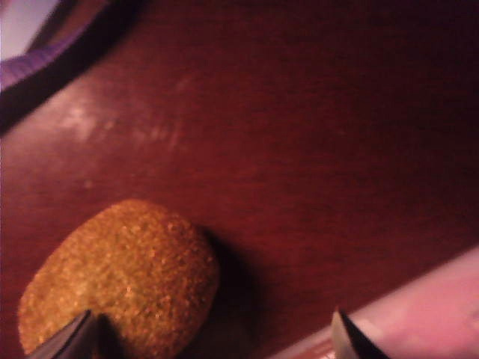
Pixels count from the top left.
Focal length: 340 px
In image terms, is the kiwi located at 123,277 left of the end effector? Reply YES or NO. YES
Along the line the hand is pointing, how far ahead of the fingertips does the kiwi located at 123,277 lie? About 1.4 cm along the axis.
